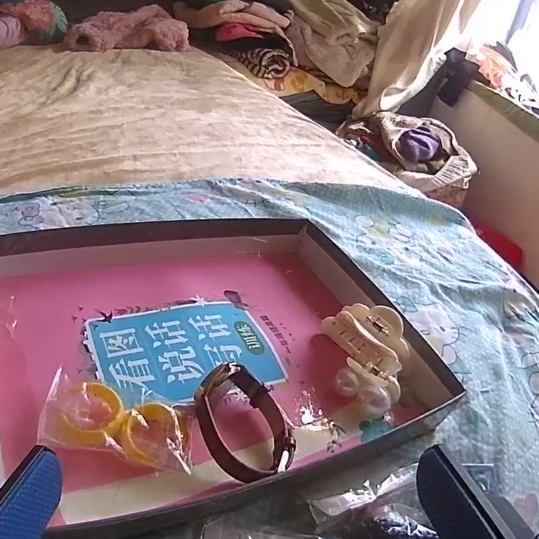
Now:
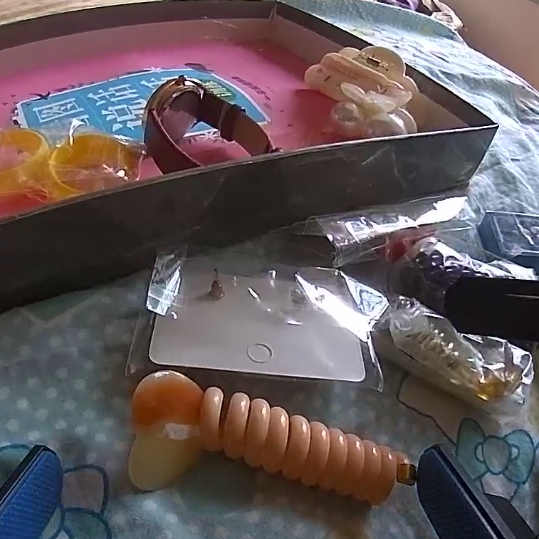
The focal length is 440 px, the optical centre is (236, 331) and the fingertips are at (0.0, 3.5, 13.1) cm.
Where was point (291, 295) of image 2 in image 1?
out of view
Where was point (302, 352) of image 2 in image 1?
out of view
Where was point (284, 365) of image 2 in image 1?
out of view
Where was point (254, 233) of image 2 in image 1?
[265, 495]
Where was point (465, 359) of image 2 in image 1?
out of view
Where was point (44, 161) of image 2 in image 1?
[122, 427]
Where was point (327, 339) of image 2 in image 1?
out of view
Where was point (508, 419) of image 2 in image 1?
out of view
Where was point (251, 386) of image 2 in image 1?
out of view
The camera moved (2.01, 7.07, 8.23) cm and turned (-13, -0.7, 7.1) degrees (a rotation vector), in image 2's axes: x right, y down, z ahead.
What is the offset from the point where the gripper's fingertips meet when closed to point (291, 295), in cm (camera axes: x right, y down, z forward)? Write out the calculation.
Match in image 1: out of view, so can't triangulate
Depth by eye: about 13.9 cm
Right of the camera = (x - centre x) * depth / focal length = (291 - 236) * 13.9 / 440 = 1.7 cm
Down from the camera = (y - centre y) * depth / focal length = (295 - 331) * 13.9 / 440 = -1.1 cm
From the fingertips = (right, down, depth) - fingertips = (1.7, -1.1, 13.9) - (0.0, 3.5, 13.1) = (1.7, -4.6, 0.8) cm
Between the fingers? no
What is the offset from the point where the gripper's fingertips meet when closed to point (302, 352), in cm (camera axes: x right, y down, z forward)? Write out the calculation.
Match in image 1: out of view, so can't triangulate
Depth by eye: about 13.0 cm
Right of the camera = (x - centre x) * depth / focal length = (302 - 236) * 13.0 / 440 = 1.9 cm
Down from the camera = (y - centre y) * depth / focal length = (352 - 331) * 13.0 / 440 = 0.6 cm
From the fingertips = (right, down, depth) - fingertips = (1.9, 0.6, 13.0) - (0.0, 3.5, 13.1) = (1.9, -2.9, -0.1) cm
Between the fingers? no
